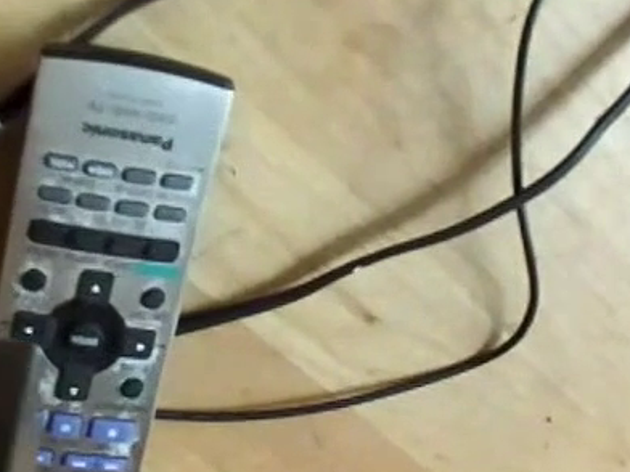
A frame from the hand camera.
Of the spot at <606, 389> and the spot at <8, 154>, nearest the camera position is the spot at <8, 154>.
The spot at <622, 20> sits thirty-five centimetres from the camera.
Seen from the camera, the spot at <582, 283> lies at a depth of thirty-eight centimetres.
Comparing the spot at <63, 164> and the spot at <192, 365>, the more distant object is the spot at <192, 365>.
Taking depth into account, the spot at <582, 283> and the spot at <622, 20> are eight centimetres apart.
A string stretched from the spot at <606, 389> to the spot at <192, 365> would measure fourteen centimetres.
